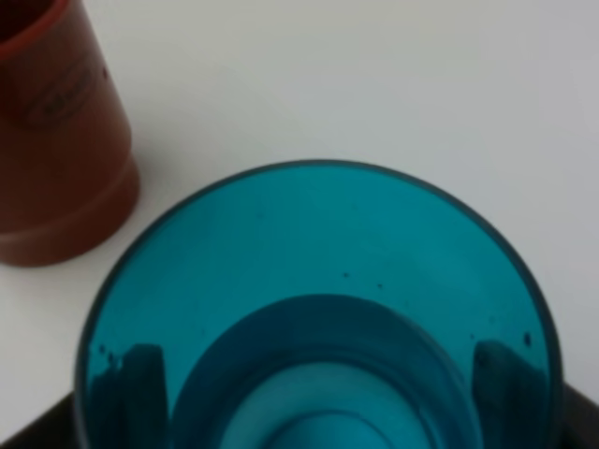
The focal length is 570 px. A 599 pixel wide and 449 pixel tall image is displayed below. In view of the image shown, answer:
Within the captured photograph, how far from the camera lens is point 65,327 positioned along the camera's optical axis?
195 millimetres

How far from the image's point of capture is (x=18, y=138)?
0.165 metres

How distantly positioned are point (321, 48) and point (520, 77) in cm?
9.4

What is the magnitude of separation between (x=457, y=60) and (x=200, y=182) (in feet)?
0.445

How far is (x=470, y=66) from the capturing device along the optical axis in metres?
0.269

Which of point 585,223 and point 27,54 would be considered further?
point 585,223

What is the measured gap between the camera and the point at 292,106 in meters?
0.257

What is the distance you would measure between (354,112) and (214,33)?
0.292ft

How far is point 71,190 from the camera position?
0.188 metres

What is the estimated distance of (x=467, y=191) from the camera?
0.741 feet

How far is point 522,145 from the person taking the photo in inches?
9.40

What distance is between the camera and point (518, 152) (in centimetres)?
23.7

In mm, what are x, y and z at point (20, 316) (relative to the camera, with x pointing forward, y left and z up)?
(198, 97, -31)

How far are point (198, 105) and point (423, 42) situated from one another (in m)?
0.113

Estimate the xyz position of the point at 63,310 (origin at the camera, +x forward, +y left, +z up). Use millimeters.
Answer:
(199, 83, -29)

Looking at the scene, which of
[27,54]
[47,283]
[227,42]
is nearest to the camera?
[27,54]

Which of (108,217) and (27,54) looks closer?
(27,54)

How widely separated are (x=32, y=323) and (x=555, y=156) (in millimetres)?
209

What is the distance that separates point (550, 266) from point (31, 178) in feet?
0.578

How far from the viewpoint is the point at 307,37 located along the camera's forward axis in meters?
0.285

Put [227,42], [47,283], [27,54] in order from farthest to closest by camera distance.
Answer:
[227,42] > [47,283] > [27,54]

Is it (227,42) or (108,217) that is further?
(227,42)

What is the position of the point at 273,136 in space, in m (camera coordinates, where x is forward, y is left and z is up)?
(0.246, 0.012, 0.039)
